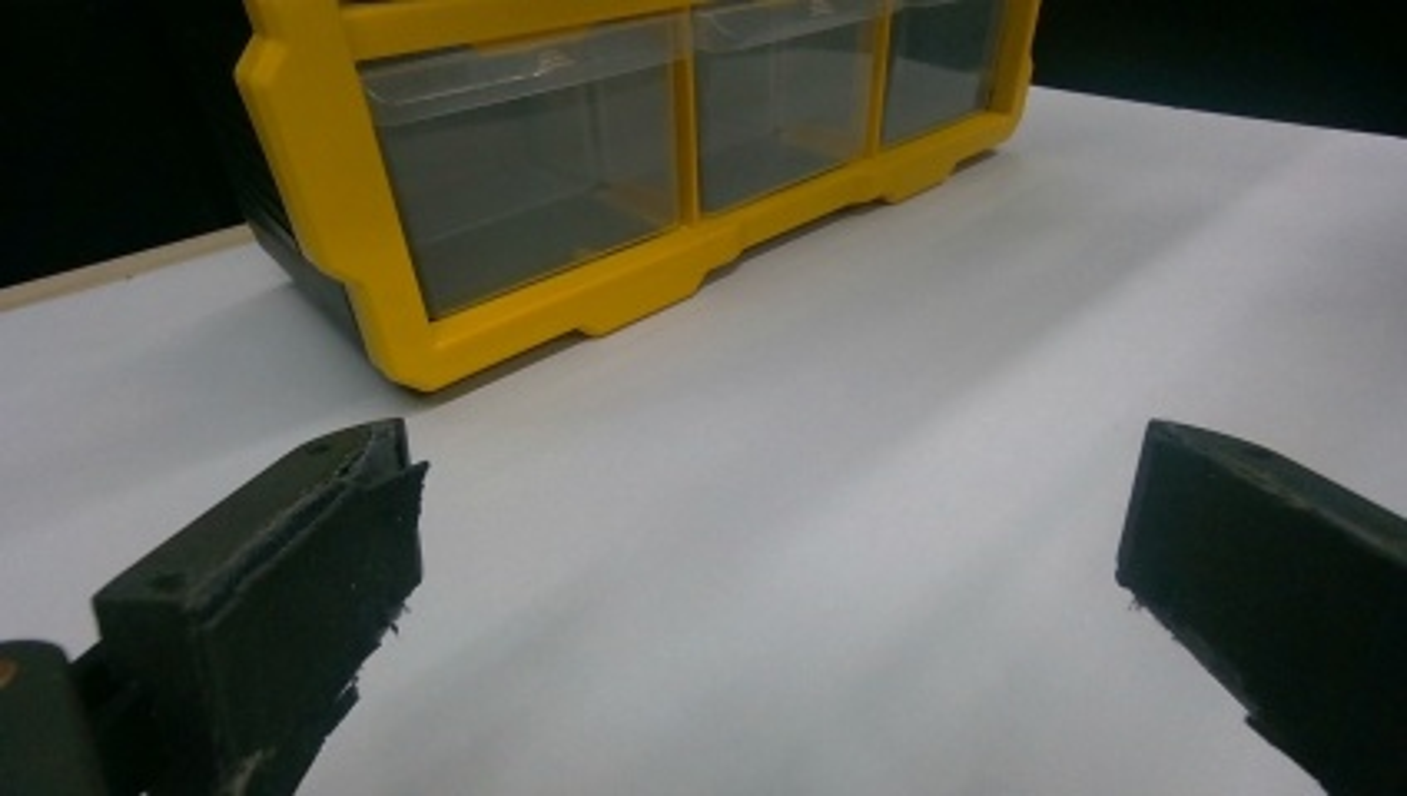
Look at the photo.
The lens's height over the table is 15 centimetres.
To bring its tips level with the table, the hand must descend 8 centimetres.
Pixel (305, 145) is 9 centimetres above the table.
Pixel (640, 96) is 8 centimetres above the table.
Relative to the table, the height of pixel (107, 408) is 0 centimetres.
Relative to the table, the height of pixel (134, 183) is 3 centimetres.
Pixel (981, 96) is 3 centimetres above the table.
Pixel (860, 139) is 3 centimetres above the table.
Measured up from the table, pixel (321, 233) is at 7 centimetres.
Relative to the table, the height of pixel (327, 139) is 10 centimetres.
